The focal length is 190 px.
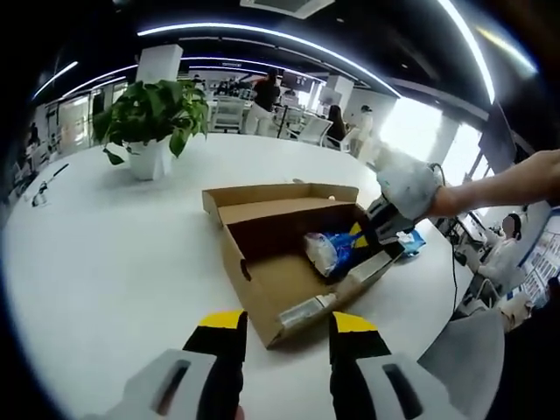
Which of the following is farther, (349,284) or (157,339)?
(349,284)

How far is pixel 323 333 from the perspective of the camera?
0.23 m

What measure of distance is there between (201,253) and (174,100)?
1.113ft

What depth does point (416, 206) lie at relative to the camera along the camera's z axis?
0.653ft

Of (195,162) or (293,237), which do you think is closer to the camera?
(293,237)

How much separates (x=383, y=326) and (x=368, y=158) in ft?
13.70

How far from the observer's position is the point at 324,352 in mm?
213

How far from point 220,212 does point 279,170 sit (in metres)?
0.39

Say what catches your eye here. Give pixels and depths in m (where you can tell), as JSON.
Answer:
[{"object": "open shoe box", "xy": [262, 289]}, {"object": "white tabletop", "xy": [96, 254]}, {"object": "potted plant", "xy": [154, 114], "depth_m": 0.264}]

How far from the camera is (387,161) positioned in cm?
373.2

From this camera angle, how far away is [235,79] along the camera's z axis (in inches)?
171.23

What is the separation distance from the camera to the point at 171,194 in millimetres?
386

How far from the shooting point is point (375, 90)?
386.4 cm

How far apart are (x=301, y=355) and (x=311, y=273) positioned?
0.15m

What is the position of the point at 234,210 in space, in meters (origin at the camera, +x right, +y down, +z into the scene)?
(-0.094, -0.030, 0.316)

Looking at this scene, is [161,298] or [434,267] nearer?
[161,298]

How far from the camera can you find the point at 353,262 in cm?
31.9

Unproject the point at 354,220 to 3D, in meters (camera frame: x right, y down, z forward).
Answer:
(0.148, -0.016, 0.393)
